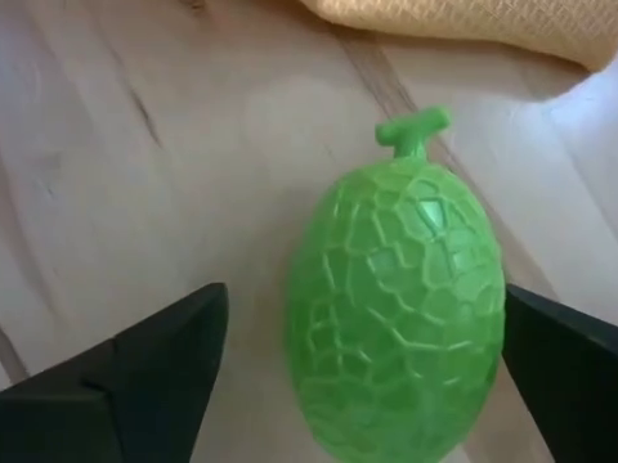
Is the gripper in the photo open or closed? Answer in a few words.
It is open
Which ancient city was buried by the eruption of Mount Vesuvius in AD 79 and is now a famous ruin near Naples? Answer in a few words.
Pompeii
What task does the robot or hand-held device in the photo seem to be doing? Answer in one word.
Grasping
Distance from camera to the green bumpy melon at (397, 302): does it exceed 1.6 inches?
Yes
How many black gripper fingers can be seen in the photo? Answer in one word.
Two
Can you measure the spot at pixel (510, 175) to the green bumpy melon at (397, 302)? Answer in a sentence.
I get 3.4 inches.
